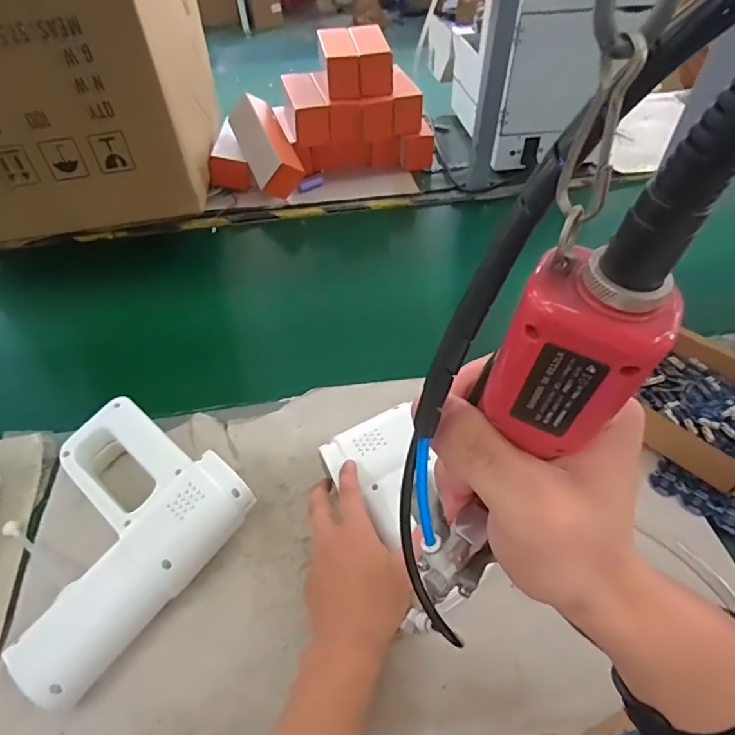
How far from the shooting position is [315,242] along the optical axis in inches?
36.68

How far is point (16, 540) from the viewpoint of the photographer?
1.542 ft

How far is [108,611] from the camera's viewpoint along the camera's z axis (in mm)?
387

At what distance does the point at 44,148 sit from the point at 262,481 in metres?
0.551

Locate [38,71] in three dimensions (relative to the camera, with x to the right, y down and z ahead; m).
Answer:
(-0.409, -0.367, 0.620)

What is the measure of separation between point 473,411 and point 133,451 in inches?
16.08

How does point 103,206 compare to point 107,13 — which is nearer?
point 107,13

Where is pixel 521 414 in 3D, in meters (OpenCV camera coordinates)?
(0.050, 0.015, 0.162)

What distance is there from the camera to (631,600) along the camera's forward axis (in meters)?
0.190

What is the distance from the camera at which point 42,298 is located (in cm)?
82.1

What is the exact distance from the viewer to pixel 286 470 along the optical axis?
0.526 meters

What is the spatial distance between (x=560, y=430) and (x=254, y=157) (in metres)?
0.822

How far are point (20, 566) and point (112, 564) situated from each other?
13.1 cm

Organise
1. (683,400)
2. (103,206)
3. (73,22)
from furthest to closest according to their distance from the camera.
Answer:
(103,206) > (73,22) > (683,400)

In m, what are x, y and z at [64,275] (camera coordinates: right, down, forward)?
(-0.505, -0.154, 0.831)

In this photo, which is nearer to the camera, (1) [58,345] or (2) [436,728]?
(2) [436,728]

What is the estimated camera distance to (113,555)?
0.405 m

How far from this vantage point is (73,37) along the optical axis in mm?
610

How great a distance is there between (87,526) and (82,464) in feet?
0.232

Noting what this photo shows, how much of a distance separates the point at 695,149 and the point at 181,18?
97.0 centimetres

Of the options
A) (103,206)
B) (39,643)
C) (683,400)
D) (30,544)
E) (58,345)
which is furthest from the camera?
(58,345)

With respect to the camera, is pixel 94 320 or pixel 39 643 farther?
pixel 94 320

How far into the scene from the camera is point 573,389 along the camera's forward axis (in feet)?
0.476
